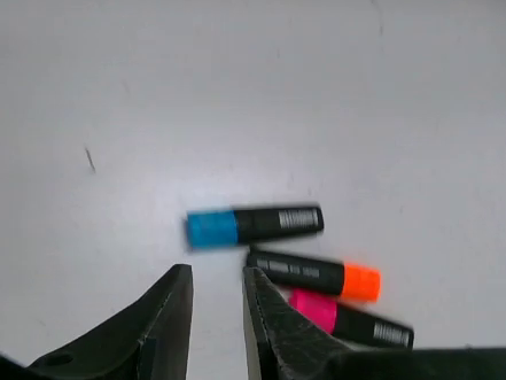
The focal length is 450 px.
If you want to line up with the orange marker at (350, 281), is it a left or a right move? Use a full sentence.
To center on the orange marker at (350, 281), the arm must translate right.
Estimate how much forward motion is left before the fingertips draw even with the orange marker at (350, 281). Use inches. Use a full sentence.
Depth-wise, along the approach, the orange marker at (350, 281) lies in front of the fingers by 3.8 in.
